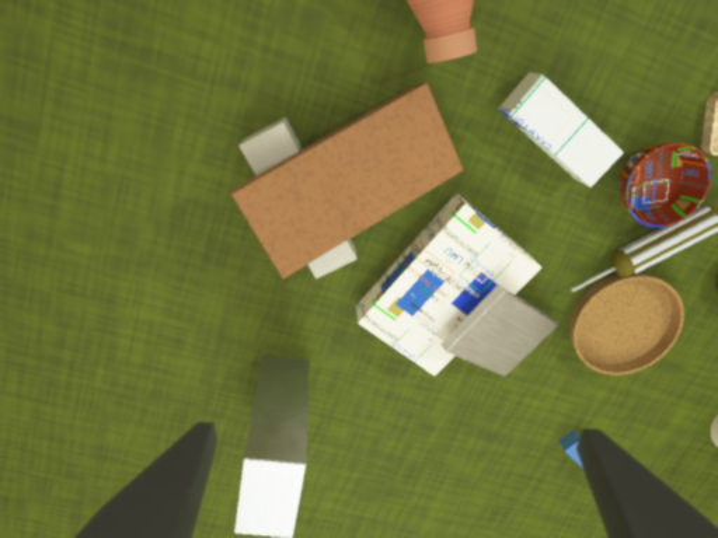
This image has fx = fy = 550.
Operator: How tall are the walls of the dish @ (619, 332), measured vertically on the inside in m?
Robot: roughly 0.010 m
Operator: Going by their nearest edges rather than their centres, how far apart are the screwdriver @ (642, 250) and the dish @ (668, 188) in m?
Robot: roughly 0.008 m
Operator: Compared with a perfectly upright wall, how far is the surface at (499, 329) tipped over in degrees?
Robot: roughly 64 degrees
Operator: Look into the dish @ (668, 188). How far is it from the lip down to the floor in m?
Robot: roughly 0.021 m
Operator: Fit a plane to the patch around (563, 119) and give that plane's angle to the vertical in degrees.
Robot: roughly 90 degrees
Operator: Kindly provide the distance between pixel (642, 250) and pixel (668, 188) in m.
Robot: roughly 0.048 m
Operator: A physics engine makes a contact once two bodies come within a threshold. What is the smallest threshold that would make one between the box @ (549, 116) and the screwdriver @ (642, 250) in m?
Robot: roughly 0.065 m
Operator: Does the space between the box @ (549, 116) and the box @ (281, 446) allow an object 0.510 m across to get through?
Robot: no
